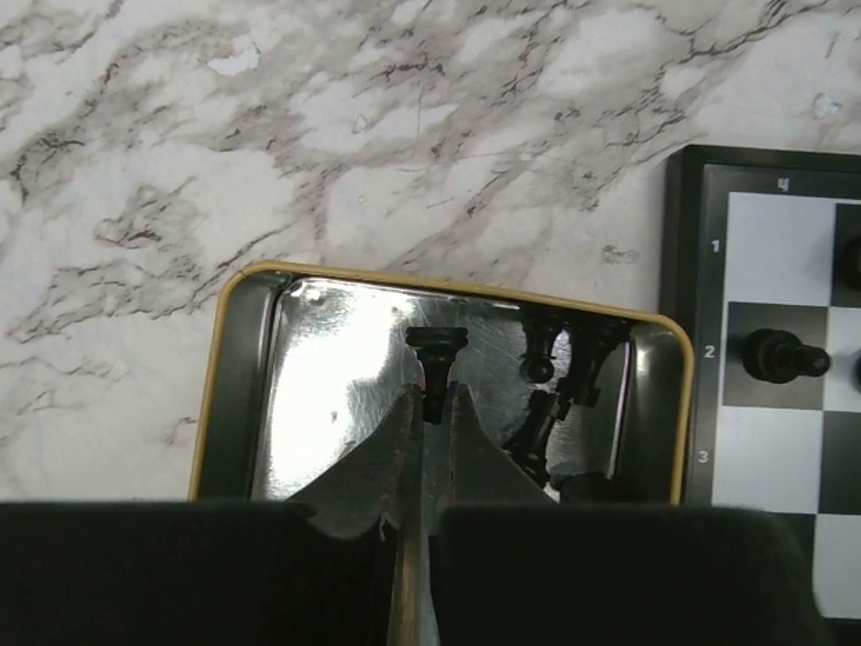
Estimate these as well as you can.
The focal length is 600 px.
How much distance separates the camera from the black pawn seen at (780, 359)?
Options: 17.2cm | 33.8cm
17.2cm
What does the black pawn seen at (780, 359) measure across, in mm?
14mm
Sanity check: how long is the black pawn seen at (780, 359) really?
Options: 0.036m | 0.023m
0.023m
